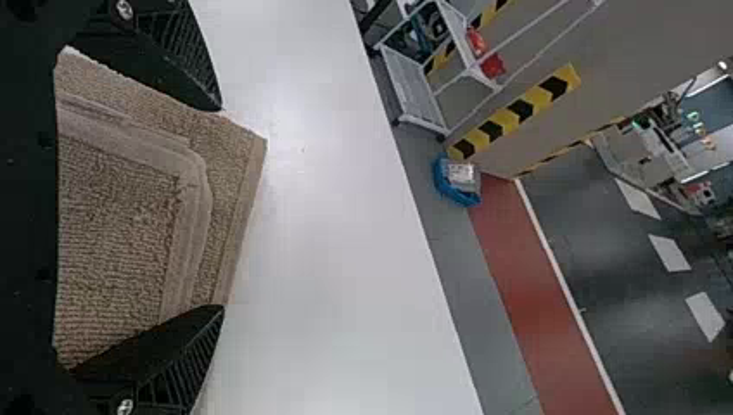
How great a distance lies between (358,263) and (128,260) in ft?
0.495

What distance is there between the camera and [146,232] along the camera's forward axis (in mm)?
197

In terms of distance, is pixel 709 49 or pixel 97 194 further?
pixel 709 49

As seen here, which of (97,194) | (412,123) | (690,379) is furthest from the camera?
(690,379)

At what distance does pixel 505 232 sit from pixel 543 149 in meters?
0.612

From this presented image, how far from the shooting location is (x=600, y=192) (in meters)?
4.616

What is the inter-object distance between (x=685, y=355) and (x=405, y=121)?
12.735 feet

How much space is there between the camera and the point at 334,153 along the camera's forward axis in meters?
0.328

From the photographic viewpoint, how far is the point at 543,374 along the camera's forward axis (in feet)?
6.268

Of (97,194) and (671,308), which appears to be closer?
(97,194)

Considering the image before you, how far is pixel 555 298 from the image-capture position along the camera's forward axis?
2422 millimetres

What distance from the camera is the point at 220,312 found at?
19.9 cm

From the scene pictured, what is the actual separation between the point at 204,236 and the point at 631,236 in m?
5.591

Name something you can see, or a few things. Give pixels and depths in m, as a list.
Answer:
- towel (121, 215): 0.193 m

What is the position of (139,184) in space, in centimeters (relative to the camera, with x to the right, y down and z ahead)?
(-12.7, -1.2, 20.4)

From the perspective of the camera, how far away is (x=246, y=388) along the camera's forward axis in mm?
196

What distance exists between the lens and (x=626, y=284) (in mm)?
3579

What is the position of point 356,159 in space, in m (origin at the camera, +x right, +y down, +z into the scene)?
(-0.014, -0.042, 0.345)
